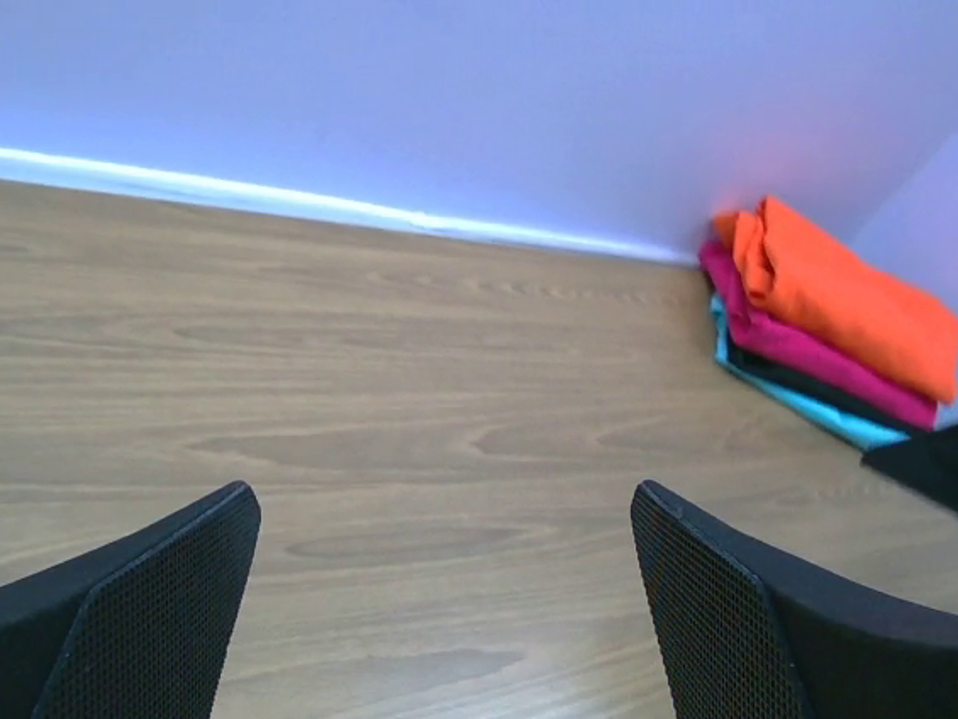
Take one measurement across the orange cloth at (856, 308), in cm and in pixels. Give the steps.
Real size ≈ 28.6 cm
Edges: (714, 219), (957, 371)
Size in the image = √((957 − 714)² + (371 − 219)²) = 287 px
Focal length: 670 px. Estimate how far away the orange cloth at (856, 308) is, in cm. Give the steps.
Depth = focal length × real size / size in the image = 670 × 28.6 / 287 = 66.8 cm
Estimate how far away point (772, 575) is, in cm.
9.0
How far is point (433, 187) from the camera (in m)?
0.62
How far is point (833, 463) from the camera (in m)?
0.63
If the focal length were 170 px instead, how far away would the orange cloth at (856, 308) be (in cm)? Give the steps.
Depth = focal length × real size / size in the image = 170 × 28.6 / 287 = 16.9 cm
